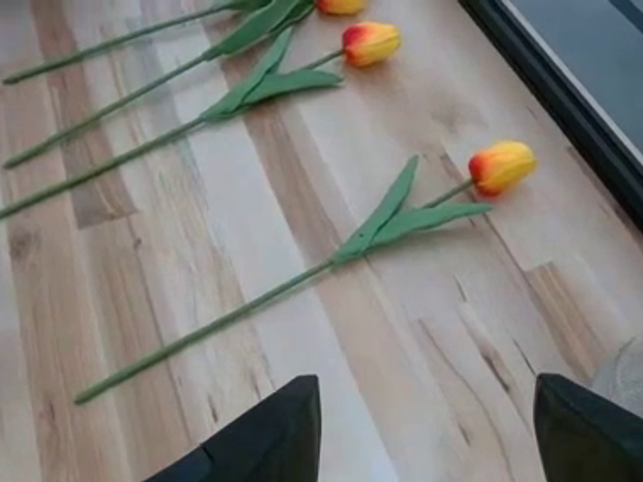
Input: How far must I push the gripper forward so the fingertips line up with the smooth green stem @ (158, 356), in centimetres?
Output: Approximately 20 centimetres.
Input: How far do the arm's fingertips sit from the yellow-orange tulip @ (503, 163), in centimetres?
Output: About 29 centimetres.
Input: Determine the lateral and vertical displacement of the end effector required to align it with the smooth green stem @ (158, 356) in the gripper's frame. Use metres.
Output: Move the gripper 0.14 metres to the left and 0.08 metres down.
